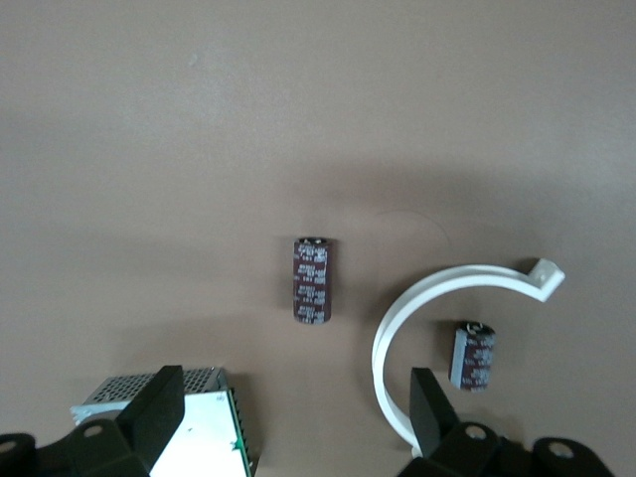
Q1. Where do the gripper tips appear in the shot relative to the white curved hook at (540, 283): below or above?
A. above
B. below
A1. B

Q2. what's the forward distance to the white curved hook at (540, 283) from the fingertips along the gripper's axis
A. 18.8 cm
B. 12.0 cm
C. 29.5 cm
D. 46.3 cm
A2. B

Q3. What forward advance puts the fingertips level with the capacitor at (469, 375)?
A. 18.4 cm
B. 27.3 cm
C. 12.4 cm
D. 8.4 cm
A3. C

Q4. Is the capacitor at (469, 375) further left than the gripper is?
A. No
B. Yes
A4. A

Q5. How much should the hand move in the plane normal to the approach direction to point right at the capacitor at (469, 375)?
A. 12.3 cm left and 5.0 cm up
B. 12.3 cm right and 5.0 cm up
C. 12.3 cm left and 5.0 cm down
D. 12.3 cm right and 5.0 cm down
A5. D

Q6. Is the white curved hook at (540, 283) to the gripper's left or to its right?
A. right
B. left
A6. A

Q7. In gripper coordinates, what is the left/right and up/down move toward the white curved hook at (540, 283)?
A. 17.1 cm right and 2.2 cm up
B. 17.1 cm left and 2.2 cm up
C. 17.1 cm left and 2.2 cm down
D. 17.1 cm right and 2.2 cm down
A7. A

